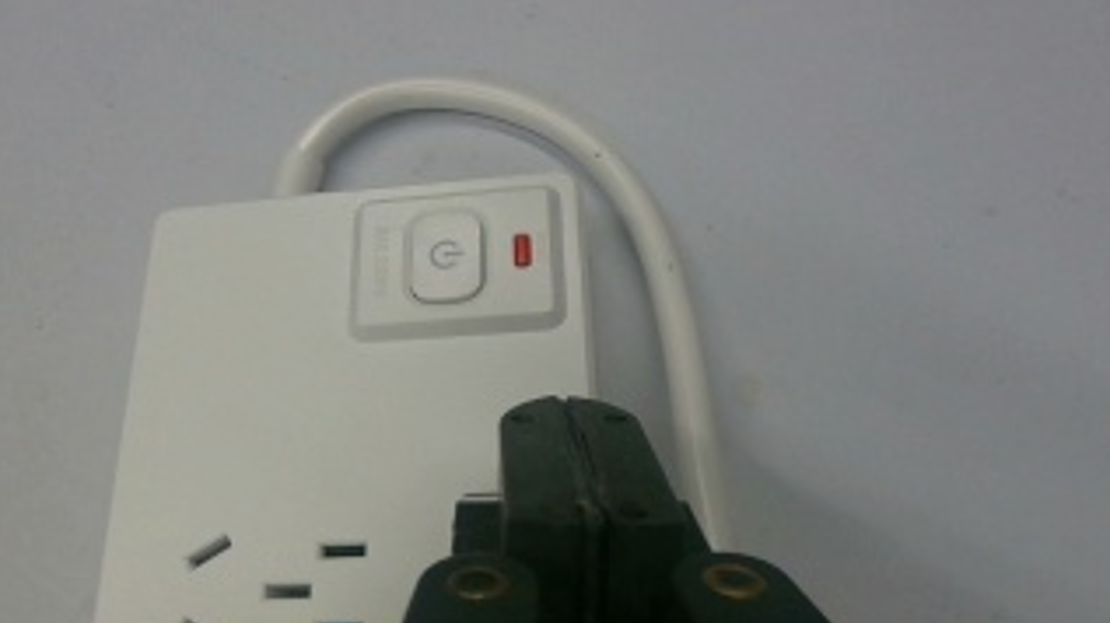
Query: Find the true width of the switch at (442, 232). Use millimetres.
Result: 13 millimetres
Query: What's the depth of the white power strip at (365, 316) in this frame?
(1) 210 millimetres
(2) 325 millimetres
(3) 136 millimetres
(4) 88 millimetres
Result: 3
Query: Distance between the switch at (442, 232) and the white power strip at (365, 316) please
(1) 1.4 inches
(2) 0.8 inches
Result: 2
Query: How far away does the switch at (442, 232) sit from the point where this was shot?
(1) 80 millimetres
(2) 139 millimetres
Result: 2
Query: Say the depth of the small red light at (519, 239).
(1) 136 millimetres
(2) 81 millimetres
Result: 1
